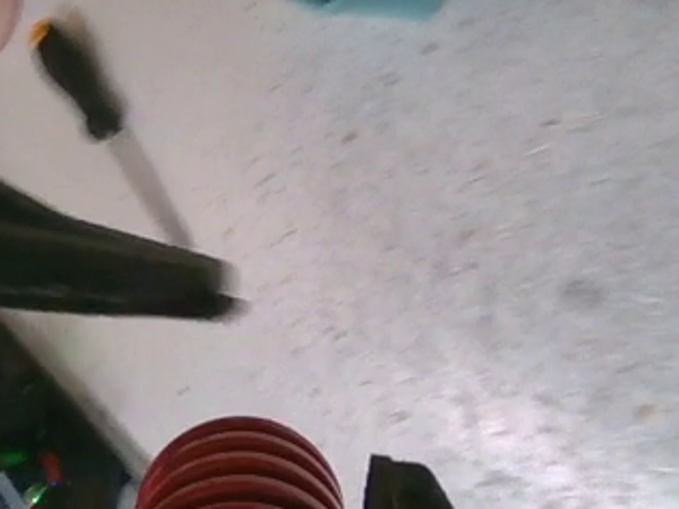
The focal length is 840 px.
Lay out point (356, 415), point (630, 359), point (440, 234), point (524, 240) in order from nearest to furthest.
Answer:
point (630, 359) < point (524, 240) < point (440, 234) < point (356, 415)

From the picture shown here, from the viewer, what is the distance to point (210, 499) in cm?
9.6

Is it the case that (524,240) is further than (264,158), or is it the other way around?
(264,158)

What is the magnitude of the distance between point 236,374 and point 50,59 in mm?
235

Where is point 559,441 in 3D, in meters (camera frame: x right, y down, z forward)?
(0.083, 0.071, 0.339)

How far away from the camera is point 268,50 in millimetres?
425

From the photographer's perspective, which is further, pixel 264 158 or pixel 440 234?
pixel 264 158

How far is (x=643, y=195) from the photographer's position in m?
0.32

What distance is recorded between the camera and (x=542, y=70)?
33.7cm

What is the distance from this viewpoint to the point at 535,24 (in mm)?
337

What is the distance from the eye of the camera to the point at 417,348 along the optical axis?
14.90 inches

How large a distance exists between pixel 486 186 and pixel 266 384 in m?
0.16

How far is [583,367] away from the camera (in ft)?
1.09

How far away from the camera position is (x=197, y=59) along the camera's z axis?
0.46 meters

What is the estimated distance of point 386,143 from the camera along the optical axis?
383mm

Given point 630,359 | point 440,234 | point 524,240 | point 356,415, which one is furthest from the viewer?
point 356,415

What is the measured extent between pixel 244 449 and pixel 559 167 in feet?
0.83

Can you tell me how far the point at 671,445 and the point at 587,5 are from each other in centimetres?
16.1

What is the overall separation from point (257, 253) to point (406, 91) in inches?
4.64

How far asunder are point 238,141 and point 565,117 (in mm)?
177

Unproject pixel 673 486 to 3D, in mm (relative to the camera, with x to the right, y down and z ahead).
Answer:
(115, 81, 314)

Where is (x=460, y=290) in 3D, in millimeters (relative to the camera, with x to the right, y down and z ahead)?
(49, 15, 364)
